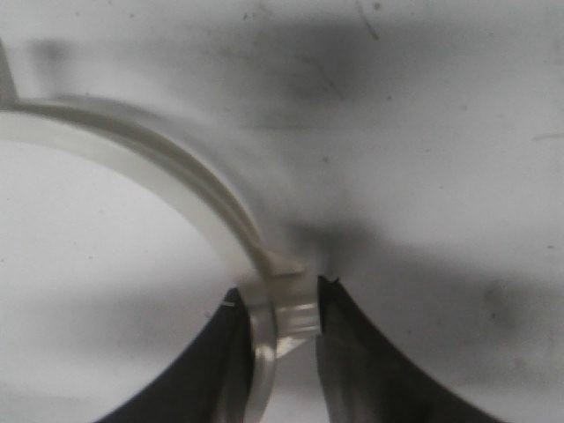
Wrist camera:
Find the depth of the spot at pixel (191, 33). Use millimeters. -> 120 mm
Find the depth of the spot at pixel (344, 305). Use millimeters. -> 99 mm
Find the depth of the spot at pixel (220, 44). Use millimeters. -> 121 mm
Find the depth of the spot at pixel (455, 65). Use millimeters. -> 124 mm
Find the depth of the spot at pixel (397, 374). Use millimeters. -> 73 mm
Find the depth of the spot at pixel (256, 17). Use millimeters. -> 120 mm
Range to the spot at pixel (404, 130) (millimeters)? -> 128 mm
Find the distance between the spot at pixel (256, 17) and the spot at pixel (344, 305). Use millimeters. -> 80 mm
